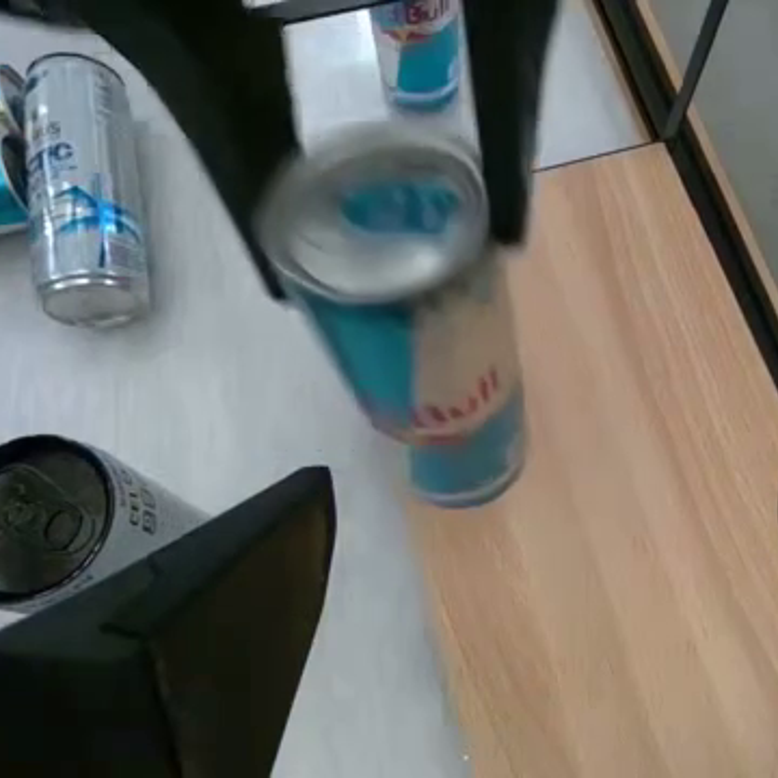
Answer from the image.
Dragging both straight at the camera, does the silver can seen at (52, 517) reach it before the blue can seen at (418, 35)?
Yes
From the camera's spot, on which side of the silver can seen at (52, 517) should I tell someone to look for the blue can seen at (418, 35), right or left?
Right
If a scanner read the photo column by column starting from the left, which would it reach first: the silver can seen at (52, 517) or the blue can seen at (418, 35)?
The silver can
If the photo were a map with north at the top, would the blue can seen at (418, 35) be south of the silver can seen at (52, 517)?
No
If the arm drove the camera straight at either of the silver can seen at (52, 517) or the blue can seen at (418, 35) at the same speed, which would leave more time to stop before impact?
The blue can
